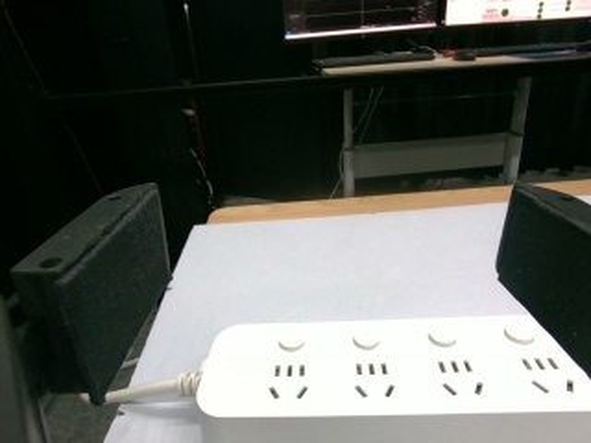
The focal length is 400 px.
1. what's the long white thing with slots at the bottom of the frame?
a power strip
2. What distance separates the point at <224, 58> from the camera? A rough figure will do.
approximately 199 centimetres
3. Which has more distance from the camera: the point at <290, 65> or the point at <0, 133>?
the point at <290, 65>
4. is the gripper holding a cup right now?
no, no cup there
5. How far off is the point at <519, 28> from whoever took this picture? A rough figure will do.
approximately 174 centimetres
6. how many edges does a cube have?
12
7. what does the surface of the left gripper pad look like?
It's black with a rough, fine-grained texture.
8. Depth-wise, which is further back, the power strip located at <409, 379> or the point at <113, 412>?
the point at <113, 412>
